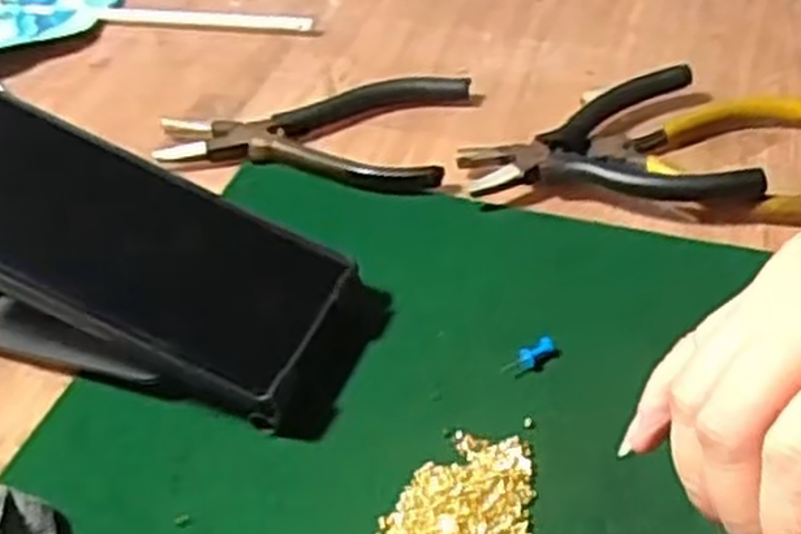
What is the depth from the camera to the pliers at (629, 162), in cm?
44.8
